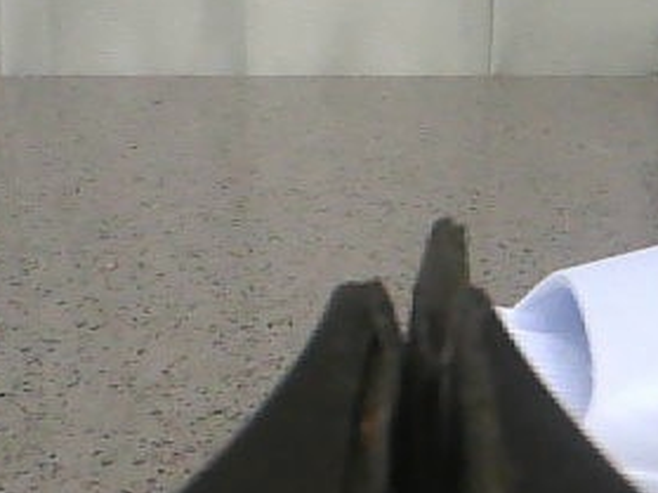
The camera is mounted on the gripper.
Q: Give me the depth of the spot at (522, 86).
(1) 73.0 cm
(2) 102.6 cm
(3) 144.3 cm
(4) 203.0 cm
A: (1)
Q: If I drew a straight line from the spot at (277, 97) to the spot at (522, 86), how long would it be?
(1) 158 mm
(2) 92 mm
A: (1)
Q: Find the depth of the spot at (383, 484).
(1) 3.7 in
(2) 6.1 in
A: (1)
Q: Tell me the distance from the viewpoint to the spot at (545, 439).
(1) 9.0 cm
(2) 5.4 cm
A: (1)
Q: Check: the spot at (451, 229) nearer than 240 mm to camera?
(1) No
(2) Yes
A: (2)
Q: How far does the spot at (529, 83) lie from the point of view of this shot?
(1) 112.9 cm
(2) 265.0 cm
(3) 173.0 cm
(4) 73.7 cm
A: (4)
